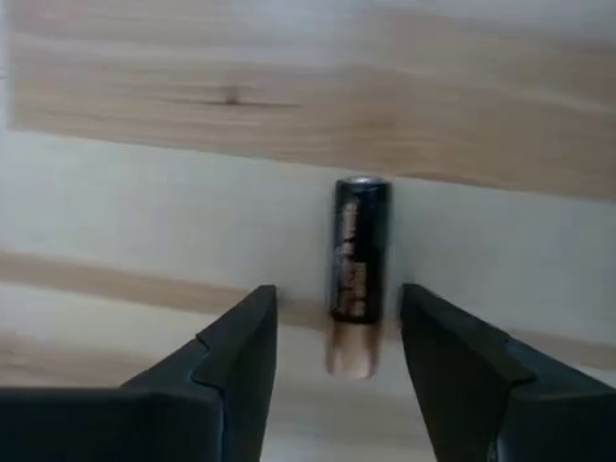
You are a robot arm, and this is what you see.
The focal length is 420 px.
- Judging by the image, how wide do you think the copper-ended battery at (362, 191) is?
- 13 mm
